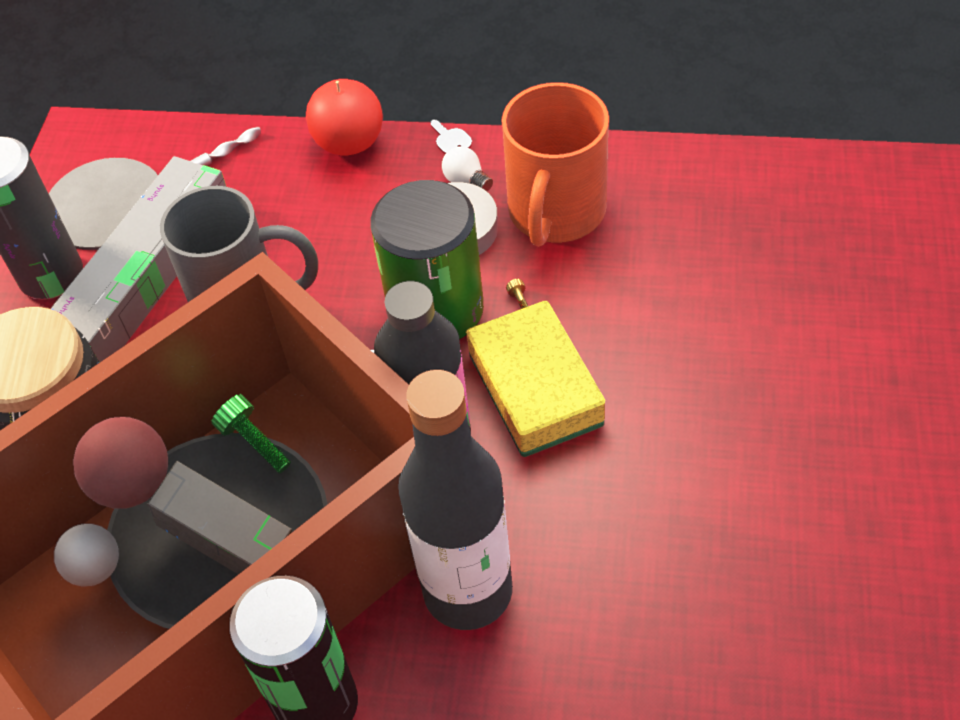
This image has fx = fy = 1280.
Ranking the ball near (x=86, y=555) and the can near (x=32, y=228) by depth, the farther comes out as the can.
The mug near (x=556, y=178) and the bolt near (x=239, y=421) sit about 11.7 inches from each other.
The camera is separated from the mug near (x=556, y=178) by 37.7 inches.
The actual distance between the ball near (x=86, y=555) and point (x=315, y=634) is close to 7.7 inches.
